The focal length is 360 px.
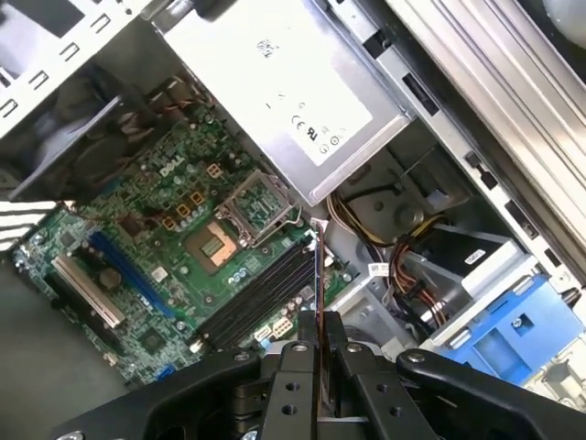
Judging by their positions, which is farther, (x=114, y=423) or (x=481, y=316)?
(x=481, y=316)

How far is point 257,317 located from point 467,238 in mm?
204

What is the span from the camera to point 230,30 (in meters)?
0.202

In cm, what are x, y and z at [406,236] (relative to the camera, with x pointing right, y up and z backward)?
(9.6, -1.0, -30.7)

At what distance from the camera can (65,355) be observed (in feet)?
1.078

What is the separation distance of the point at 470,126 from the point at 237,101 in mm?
130

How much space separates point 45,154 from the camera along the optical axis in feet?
0.680

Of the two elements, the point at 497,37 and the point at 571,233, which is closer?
the point at 571,233

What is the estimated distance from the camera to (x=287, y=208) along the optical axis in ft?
1.074

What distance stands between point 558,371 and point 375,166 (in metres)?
0.219

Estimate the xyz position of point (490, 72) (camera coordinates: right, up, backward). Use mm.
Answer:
(194, 149, -354)

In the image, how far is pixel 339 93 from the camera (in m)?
0.206

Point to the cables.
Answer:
[401, 269]

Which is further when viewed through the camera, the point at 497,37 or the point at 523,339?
the point at 497,37

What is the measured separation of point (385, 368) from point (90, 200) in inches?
13.26

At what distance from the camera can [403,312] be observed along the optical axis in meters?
0.355

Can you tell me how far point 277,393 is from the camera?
87 millimetres

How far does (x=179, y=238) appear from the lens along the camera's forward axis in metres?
0.352
